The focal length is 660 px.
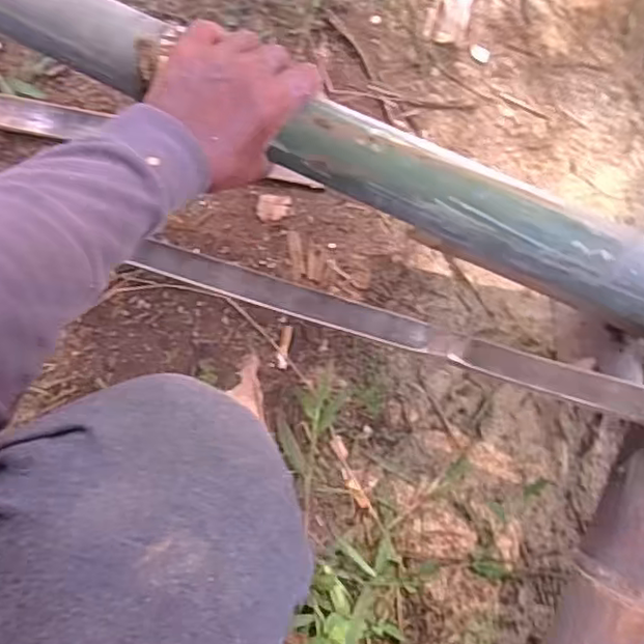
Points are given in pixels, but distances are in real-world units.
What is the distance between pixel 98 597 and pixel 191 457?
0.173 feet

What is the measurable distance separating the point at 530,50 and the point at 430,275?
0.29 meters

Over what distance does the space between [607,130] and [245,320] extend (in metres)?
0.45

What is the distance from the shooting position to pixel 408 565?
599 millimetres

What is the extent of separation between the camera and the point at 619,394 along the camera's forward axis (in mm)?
483

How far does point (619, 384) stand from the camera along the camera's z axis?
1.586ft

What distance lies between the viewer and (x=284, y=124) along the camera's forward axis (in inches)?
17.90

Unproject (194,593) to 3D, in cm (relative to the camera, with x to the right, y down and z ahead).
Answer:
(-4.2, 8.8, 21.8)

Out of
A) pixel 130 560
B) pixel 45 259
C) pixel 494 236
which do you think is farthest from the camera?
pixel 494 236

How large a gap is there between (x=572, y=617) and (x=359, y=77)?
21.48 inches

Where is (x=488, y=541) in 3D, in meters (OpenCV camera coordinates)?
(0.151, 0.199, 0.614)

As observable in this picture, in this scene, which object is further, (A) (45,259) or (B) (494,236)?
(B) (494,236)

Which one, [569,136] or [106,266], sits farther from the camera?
[569,136]

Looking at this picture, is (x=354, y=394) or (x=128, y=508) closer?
(x=128, y=508)

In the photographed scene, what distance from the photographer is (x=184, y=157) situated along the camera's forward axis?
409 mm

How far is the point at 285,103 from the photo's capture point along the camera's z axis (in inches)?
17.19

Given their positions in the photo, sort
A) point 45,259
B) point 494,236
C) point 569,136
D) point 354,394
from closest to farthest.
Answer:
1. point 45,259
2. point 494,236
3. point 354,394
4. point 569,136

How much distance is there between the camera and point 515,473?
0.63 meters

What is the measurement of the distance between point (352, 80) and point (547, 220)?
1.108 ft

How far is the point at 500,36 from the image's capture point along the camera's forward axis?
0.74 meters

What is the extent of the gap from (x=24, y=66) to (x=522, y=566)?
0.71 m

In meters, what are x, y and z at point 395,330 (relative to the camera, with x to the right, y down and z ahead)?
(0.057, 0.006, 0.517)

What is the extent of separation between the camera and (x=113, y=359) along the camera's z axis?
637mm
